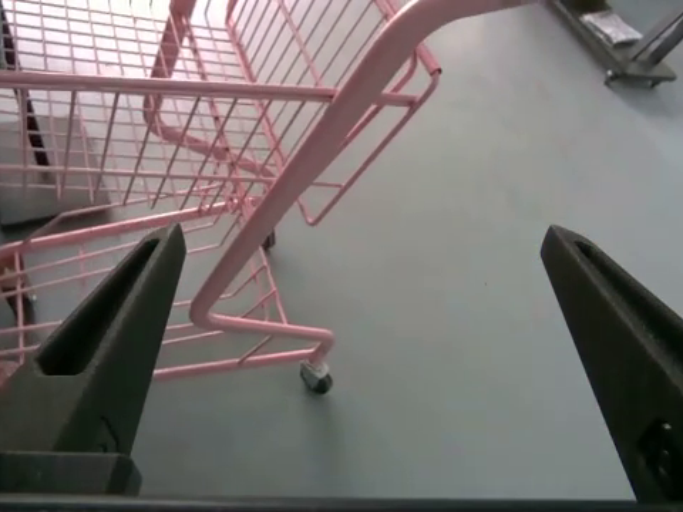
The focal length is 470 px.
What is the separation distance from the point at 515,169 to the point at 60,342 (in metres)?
1.743

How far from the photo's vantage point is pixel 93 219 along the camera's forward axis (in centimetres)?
102.1

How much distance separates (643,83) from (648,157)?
575 millimetres

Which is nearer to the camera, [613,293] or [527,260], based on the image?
[613,293]

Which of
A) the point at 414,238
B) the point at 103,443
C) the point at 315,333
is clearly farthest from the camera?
the point at 414,238

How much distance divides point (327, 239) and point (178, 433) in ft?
1.910

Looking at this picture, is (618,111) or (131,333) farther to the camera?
(618,111)

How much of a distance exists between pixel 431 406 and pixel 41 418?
1.095 metres

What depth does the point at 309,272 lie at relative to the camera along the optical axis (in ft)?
3.792

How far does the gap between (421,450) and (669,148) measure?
189.2 cm

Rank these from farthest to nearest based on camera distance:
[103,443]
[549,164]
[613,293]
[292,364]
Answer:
[549,164]
[292,364]
[613,293]
[103,443]

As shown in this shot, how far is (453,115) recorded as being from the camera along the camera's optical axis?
1705 mm

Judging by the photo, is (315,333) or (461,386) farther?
(461,386)

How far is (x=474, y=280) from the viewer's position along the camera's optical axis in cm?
133.4

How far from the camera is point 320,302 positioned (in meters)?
1.124

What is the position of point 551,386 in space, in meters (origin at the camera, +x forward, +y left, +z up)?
(1.231, -0.541, -0.338)

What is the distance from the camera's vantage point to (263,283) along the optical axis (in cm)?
109.0

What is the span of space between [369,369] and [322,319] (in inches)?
6.16

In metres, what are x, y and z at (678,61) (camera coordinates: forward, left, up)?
(2.604, -1.819, 1.053)

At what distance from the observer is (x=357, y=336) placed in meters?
1.112

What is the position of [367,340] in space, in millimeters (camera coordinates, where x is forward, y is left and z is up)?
(1114, -61, -202)

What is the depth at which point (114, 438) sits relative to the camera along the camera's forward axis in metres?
0.083

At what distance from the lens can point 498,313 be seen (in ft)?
4.269
